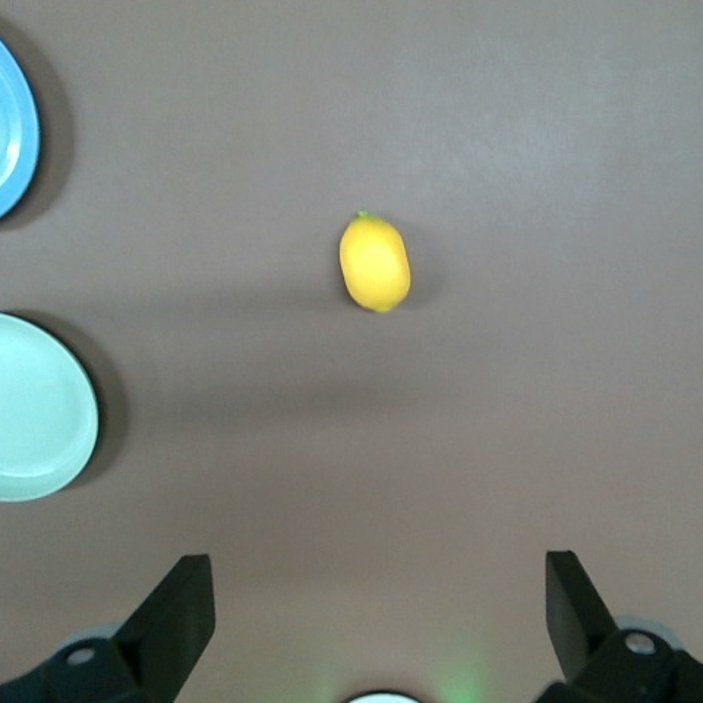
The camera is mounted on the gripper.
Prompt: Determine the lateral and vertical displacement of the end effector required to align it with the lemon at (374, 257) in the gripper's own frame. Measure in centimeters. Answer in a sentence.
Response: To line the gripper up with the lemon at (374, 257) in its own frame, it should move 2.3cm left and 10.5cm up.

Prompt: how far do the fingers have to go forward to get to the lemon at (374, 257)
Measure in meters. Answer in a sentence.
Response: The lemon at (374, 257) lies ahead of the gripper tips, along the gripper axis, by 0.341m.

